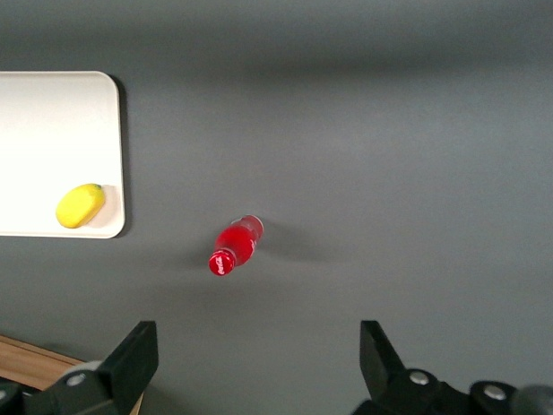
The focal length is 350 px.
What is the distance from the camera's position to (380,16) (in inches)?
20.14

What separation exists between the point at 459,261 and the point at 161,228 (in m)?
0.485

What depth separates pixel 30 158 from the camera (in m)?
0.561

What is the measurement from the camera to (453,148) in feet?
1.737

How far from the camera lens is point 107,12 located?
52.7 cm

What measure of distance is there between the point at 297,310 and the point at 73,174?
0.430 metres

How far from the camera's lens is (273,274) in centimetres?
56.8

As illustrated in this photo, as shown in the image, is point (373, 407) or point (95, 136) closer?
point (373, 407)

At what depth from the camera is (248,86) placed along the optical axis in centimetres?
53.2

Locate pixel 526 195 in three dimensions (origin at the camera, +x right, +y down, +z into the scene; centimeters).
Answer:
(38.9, -1.8, 53.2)

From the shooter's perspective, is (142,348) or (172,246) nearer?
(142,348)

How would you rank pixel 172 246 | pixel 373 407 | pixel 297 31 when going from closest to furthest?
pixel 373 407 < pixel 297 31 < pixel 172 246

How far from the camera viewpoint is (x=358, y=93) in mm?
526

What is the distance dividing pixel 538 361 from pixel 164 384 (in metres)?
0.635

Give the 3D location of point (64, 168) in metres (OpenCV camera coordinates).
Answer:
(-0.347, -0.063, 0.560)

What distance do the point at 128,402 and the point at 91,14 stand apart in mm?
597

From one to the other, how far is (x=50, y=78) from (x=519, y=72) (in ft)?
2.367

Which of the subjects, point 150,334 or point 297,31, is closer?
point 150,334

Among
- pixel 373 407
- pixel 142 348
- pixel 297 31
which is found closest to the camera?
pixel 373 407

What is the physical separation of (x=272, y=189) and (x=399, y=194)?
19.9cm

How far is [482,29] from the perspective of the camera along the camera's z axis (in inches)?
19.93

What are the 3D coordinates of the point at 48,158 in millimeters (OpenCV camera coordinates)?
(-372, -81, 560)

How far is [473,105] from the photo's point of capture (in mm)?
520
